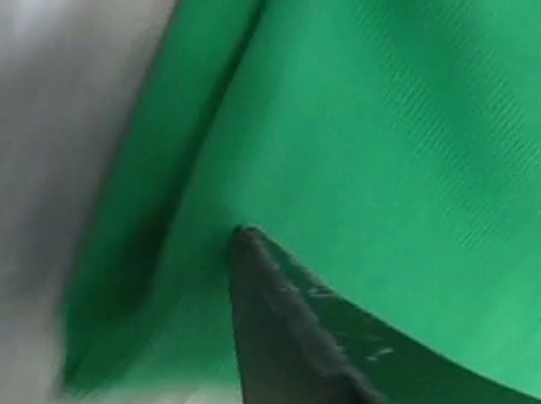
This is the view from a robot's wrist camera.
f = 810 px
Operator: Tell me the distance from the viewpoint to the spot at pixel x=330, y=5.
1: 58.5cm
2: 16.4cm
3: 30.9cm
Robot: 2: 16.4cm
Operator: What's the camera's distance to the spot at pixel x=436, y=133?
1: 19.1cm
2: 11.1cm
Robot: 1: 19.1cm
Operator: What distance separates the spot at pixel x=270, y=102 from the camera?
1: 16.6cm
2: 5.5cm
3: 9.6cm
Robot: 1: 16.6cm
Operator: At what distance from the camera does the spot at pixel x=365, y=276 appear?
1: 43.7cm
2: 93.9cm
3: 9.5cm
4: 20.3cm
Robot: 4: 20.3cm
Operator: How far into the scene is the spot at pixel x=139, y=162, counting from the camera?
1: 34.4cm
2: 16.3cm
Robot: 2: 16.3cm
Operator: Compute the depth of the spot at pixel x=131, y=382 in camera coordinates.
1: 26.4cm
2: 37.6cm
3: 18.5cm
Robot: 3: 18.5cm
Operator: What's the camera's distance to the spot at pixel x=498, y=48?
1: 18.5cm
2: 29.3cm
Robot: 1: 18.5cm
Operator: Please determine how far apart the spot at pixel x=131, y=382 and the spot at pixel x=330, y=5 are.
1: 6.1cm
2: 9.4cm
3: 14.4cm
4: 22.2cm
Robot: 2: 9.4cm
